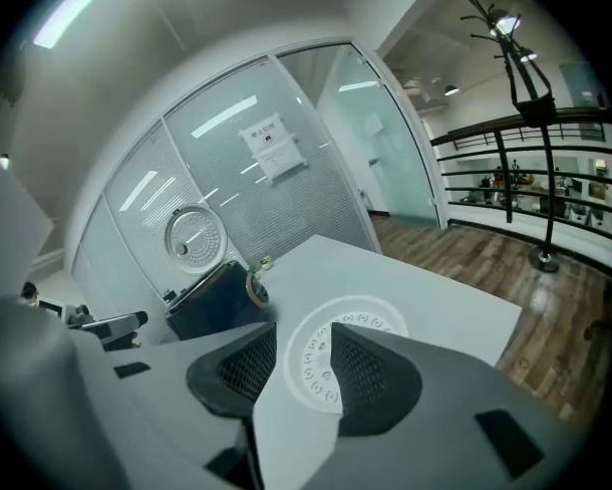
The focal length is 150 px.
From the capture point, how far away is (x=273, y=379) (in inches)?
9.78

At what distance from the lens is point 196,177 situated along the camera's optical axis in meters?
1.01

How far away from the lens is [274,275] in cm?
76.9

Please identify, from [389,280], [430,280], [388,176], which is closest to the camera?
[430,280]

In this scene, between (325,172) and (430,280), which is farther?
(325,172)

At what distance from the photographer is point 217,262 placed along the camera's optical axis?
0.51 metres

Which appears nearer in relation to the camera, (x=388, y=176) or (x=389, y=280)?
(x=389, y=280)

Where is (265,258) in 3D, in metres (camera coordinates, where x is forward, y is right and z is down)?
(0.886, -0.244, 0.081)

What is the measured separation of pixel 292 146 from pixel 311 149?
154 mm

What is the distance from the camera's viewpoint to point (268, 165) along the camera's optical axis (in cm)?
107.6

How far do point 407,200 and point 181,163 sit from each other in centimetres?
255.2

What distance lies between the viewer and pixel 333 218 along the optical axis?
49.92 inches

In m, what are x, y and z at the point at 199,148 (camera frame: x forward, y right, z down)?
(0.955, -0.864, -0.799)

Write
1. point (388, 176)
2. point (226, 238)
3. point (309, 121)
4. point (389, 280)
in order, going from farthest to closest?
point (388, 176) → point (309, 121) → point (226, 238) → point (389, 280)

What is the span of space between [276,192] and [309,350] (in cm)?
110.9

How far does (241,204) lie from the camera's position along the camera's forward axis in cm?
112.8

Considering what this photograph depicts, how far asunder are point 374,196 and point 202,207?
262.8cm

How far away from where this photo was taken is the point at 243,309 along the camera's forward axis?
1.100 feet

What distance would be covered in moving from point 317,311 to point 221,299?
22.0cm

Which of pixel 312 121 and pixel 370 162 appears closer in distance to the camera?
pixel 312 121

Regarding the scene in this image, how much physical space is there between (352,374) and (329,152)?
1353mm

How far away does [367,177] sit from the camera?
91.00 inches

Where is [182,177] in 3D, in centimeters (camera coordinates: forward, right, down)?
(98.6, -102.9, -57.4)
